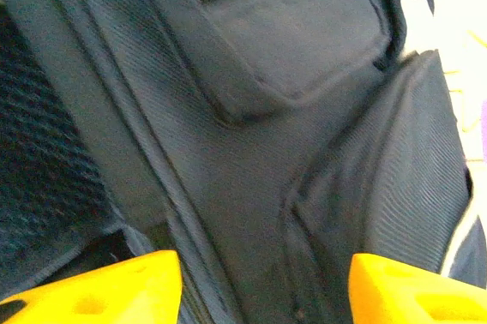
The lateral offset of the pocket at 372,182 from the gripper fingertips is 4 cm right.
The approach-axis offset between the TCP and the pocket at 372,182 is 4 cm.
